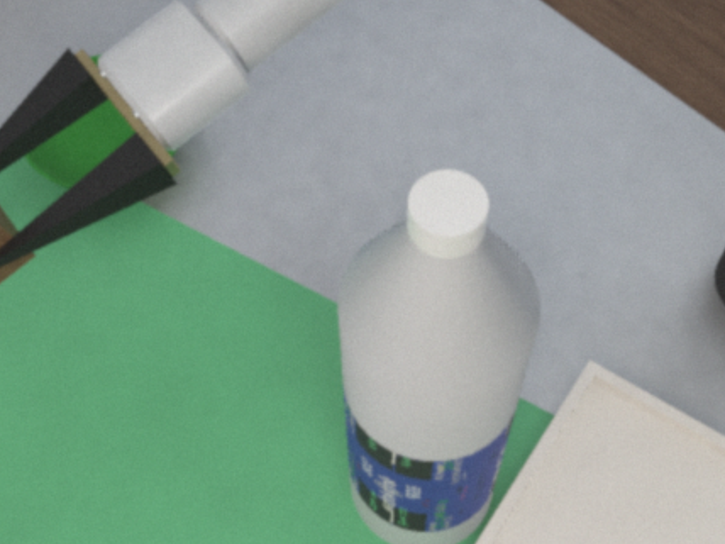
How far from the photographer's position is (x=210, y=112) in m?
0.564

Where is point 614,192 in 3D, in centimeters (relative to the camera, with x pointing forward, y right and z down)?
(77.4, 18.1, -5.8)

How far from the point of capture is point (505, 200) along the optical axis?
77.2 cm

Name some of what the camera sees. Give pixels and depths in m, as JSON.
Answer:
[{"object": "bottle", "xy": [432, 363], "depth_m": 0.436}, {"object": "tray", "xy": [646, 538], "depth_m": 0.646}]

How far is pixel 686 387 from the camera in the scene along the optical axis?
27.47 inches

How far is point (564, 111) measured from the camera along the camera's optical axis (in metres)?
0.812

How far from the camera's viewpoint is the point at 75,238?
0.760 metres

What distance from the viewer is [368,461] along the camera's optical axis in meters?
0.552

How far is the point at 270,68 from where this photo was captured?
2.748ft

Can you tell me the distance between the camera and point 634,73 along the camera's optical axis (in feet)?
2.720
